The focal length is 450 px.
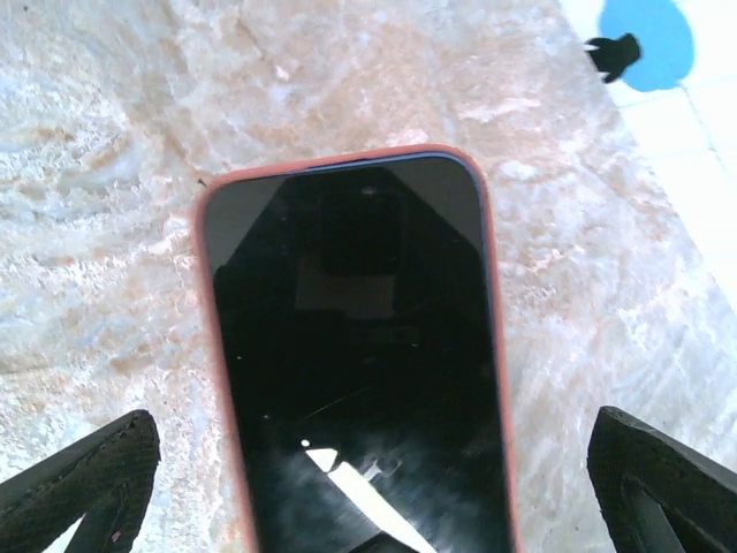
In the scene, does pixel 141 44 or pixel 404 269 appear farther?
pixel 141 44

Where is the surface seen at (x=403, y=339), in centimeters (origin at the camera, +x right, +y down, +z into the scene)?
(0.9, 1.5, 11.0)

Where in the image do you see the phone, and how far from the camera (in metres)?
[363, 369], 0.110 metres

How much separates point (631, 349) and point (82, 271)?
0.40 m

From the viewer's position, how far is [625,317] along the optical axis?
37.8 centimetres

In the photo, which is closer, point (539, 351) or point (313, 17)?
point (313, 17)

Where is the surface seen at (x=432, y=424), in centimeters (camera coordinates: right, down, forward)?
(1.6, 3.7, 11.3)

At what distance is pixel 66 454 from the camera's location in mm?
73

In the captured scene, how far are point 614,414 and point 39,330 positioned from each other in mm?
205

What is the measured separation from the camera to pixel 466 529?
0.395 ft

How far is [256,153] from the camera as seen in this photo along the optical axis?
223 mm

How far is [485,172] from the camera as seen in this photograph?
11.70 inches

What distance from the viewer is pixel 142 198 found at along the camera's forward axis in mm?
199

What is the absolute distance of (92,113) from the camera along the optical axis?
7.45 inches

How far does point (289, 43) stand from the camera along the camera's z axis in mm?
230

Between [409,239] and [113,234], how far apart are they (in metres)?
0.15

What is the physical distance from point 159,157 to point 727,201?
0.46m

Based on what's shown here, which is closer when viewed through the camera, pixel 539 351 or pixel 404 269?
pixel 404 269
